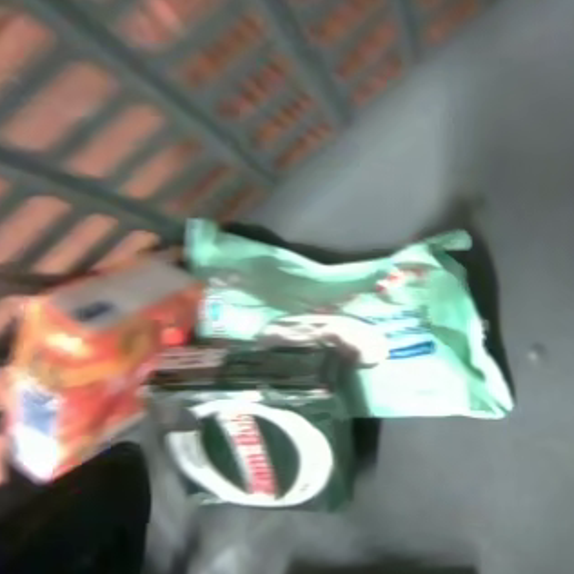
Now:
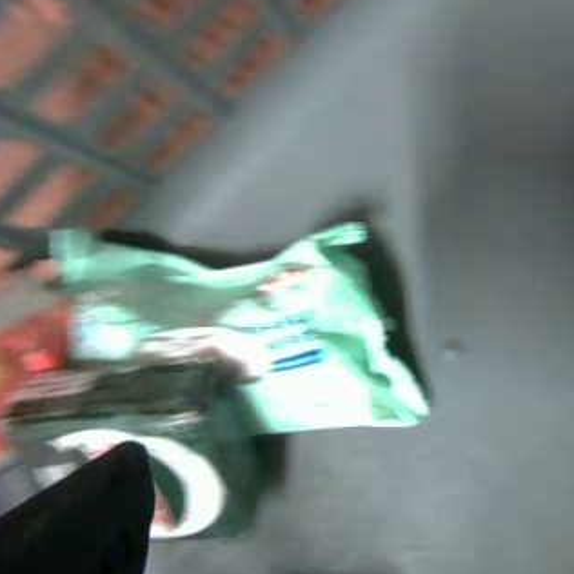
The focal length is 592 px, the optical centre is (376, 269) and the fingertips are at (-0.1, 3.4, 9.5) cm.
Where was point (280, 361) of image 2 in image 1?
[396, 350]
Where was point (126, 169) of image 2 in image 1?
[259, 169]
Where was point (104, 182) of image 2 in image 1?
[239, 179]
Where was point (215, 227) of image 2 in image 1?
[322, 227]
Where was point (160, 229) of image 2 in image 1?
[273, 225]
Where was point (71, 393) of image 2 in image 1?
[207, 366]
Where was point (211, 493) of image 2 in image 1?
[322, 466]
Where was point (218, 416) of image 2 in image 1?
[337, 397]
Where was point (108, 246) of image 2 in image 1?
[230, 236]
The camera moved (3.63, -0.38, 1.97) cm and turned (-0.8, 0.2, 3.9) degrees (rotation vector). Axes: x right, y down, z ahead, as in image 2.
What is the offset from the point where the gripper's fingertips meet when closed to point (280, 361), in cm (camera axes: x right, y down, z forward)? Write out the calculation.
In image 1: (396, 350)
Lens distortion: small
Without the rotation = (396, 350) rotated by (0.8, -0.2, -3.9) degrees = (399, 340)
Disparity in x = 399 - 280 = 119 px
Pixels from centre = 399 - 376 = 23 px
Depth = (focal length * move right - pixels from centre * move ahead) / disparity = (592 * 3.63 - 23 * 1.97) / 119 = (2148.96 - 45.31) / 119 = 2103.65 / 119 = 17.7 cm
Right of the camera = (x - centre x) * depth / focal length = (280 - 376) * 17.7 / 592 = -2.9 cm
Down from the camera = (y - centre y) * depth / focal length = (361 - 269) * 17.7 / 592 = 2.8 cm
Offset = (right, down, depth) - fingertips = (-2.9, 2.8, 17.7) - (-0.1, 3.4, 9.5) = (-2.8, -0.6, 8.2) cm
Is that point where the fingertips would close? no
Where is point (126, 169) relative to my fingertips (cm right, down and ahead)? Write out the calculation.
In image 1: (259, 169)
Lens distortion: small
Without the rotation = (259, 169) rotated by (0.8, -0.2, -3.9) degrees = (250, 169)
Disparity in x = 250 - 126 = 124 px
Pixels from centre = 250 - 376 = -126 px
Depth = (focal length * move right - pixels from centre * move ahead) / disparity = (592 * 3.63 - (-126) * 1.97) / 124 = (2148.96 - (-248.22)) / 124 = 2397.18 / 124 = 19.3 cm
Right of the camera = (x - centre x) * depth / focal length = (126 - 376) * 19.3 / 592 = -8.2 cm
Down from the camera = (y - centre y) * depth / focal length = (169 - 269) * 19.3 / 592 = -3.3 cm
Offset = (right, down, depth) - fingertips = (-8.2, -3.3, 19.3) - (-0.1, 3.4, 9.5) = (-8.1, -6.7, 9.8) cm
Is that point where the fingertips would close? no
